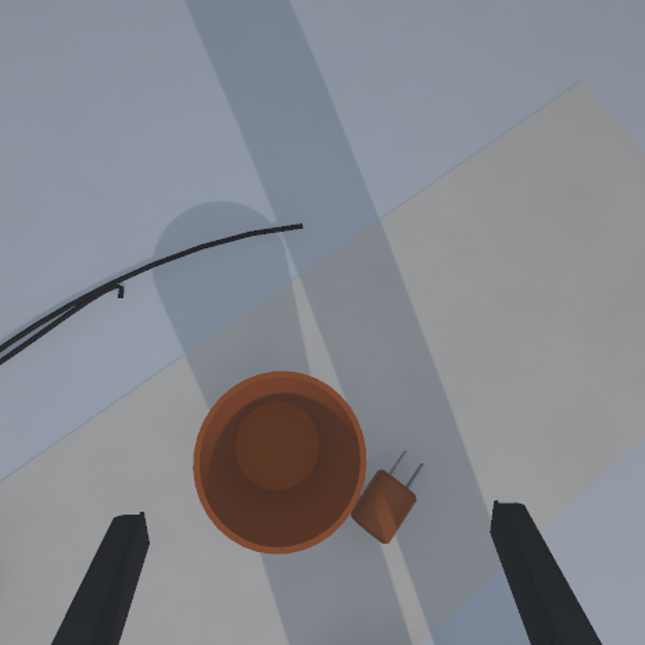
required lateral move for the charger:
Right
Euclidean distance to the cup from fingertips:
0.247 meters
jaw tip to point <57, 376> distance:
0.290 meters
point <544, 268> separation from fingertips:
0.330 meters
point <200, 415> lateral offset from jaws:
Left 0.071 meters
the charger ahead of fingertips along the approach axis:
0.163 meters
